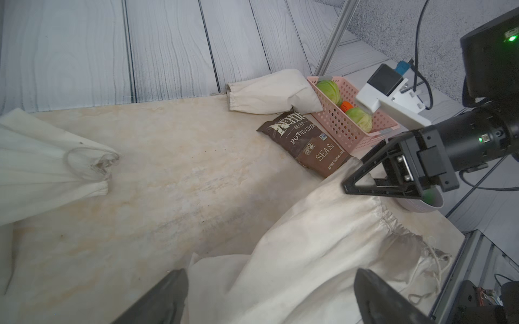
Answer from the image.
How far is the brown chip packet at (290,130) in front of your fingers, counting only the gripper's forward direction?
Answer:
around 41.7 cm
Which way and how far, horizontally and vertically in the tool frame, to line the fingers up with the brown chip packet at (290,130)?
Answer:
right: 6.9 cm / down: 3.8 cm
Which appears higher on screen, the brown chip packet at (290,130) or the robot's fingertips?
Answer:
the brown chip packet at (290,130)
